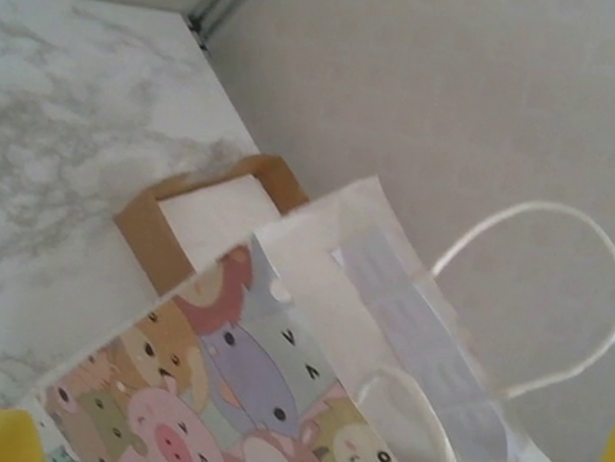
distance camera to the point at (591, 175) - 601 mm.
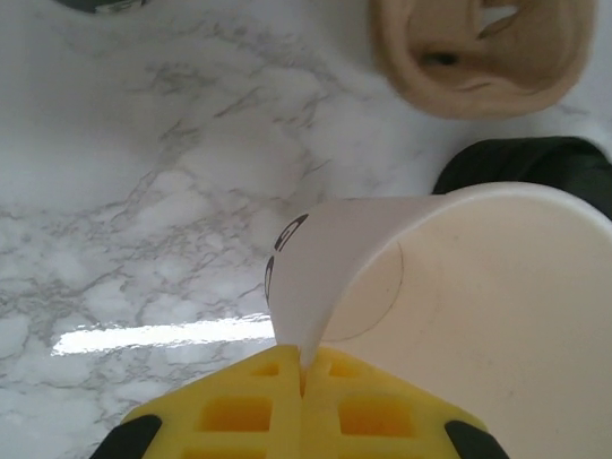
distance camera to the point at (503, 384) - 131 mm.
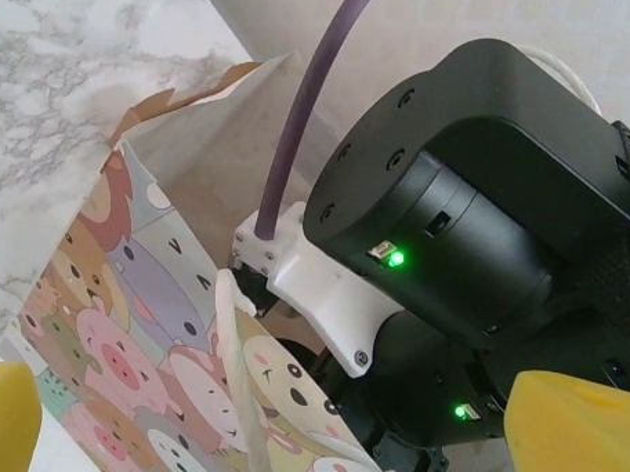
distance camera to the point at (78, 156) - 461 mm.
